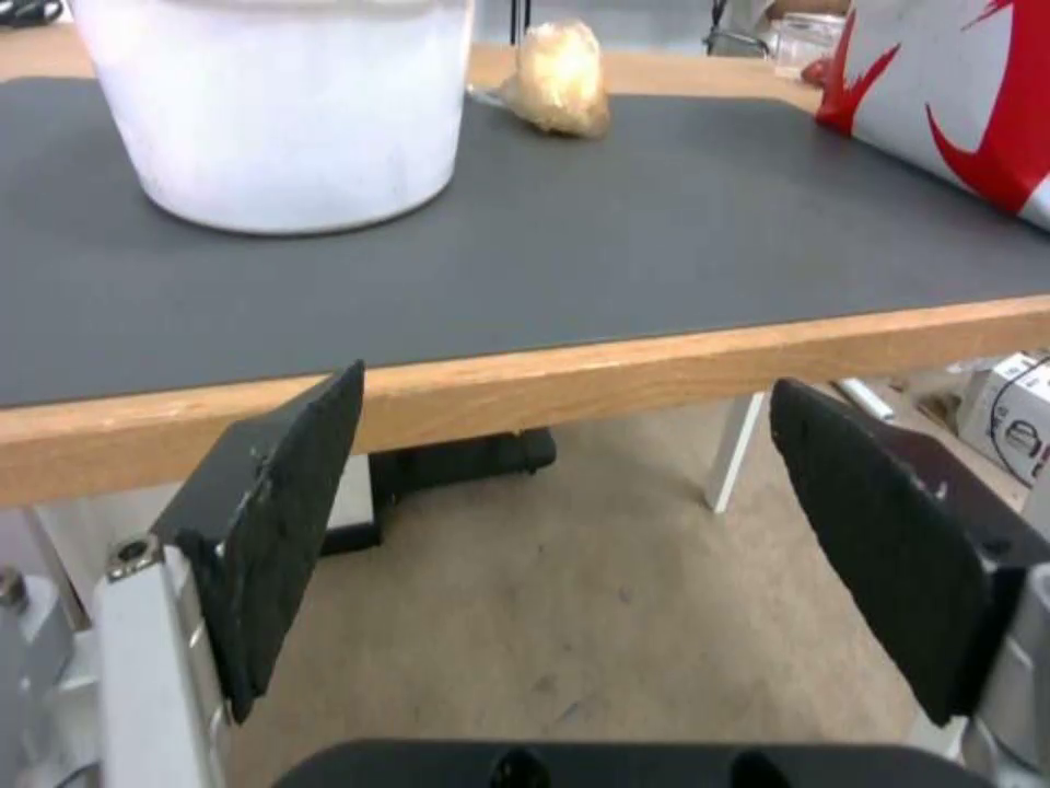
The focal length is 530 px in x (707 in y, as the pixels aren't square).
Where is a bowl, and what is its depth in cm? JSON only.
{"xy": [275, 109], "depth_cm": 24.4}
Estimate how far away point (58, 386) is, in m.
0.193
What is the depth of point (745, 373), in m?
0.261
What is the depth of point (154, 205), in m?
0.300
